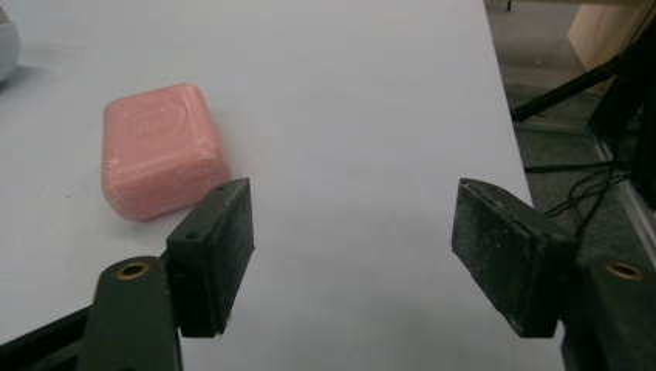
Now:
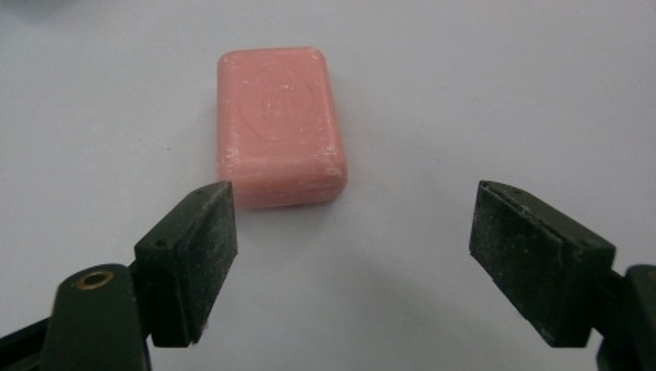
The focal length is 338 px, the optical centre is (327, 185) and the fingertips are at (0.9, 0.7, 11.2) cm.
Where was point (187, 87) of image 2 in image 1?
[85, 147]
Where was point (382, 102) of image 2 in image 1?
[261, 118]
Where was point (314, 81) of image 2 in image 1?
[187, 100]
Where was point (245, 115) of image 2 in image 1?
[125, 135]
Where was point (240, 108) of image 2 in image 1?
[121, 132]
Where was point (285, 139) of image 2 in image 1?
[162, 142]
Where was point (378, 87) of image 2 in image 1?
[256, 109]
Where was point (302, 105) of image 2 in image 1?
[177, 118]
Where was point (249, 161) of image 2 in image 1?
[130, 165]
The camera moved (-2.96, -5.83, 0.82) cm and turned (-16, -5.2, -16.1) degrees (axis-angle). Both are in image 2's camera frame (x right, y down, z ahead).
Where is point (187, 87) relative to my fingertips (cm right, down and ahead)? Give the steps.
In image 1: (85, 147)
Lens distortion: small
Without the rotation = (85, 147) rotated by (16, 5.2, 16.1) degrees = (141, -15)
Disparity in y = -15 - 87 = -102 px
Pixels from centre = -15 - 185 = -200 px
Depth = (focal length * move down - pixels from centre * move ahead) / disparity = (338 * (-5.83) - (-200) * 0.82) / (-102) = (-1970.54 - (-164)) / (-102) = -1806.54 / (-102) = 17.7 cm
Right of the camera = (x - centre x) * depth / focal length = (187 - 327) * 17.7 / 338 = -7.3 cm
Down from the camera = (y - centre y) * depth / focal length = (87 - 185) * 17.7 / 338 = -5.1 cm
From the fingertips = (right, down, depth) - fingertips = (-7.3, -5.1, 17.7) - (0.9, 0.7, 11.2) = (-8.2, -5.8, 6.5) cm
Between the fingers? no
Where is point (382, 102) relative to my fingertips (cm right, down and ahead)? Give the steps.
In image 1: (261, 118)
Lens distortion: small
Without the rotation = (261, 118) rotated by (16, 5.2, 16.1) degrees = (324, 0)
Disparity in y = 0 - 102 = -102 px
Pixels from centre = 0 - 185 = -185 px
Depth = (focal length * move down - pixels from centre * move ahead) / disparity = (338 * (-5.83) - (-185) * 0.82) / (-102) = (-1970.54 - (-151.7)) / (-102) = -1818.84 / (-102) = 17.8 cm
Right of the camera = (x - centre x) * depth / focal length = (382 - 327) * 17.8 / 338 = 2.9 cm
Down from the camera = (y - centre y) * depth / focal length = (102 - 185) * 17.8 / 338 = -4.4 cm
From the fingertips = (right, down, depth) - fingertips = (2.9, -4.4, 17.8) - (0.9, 0.7, 11.2) = (2.0, -5.1, 6.6) cm
Between the fingers? no
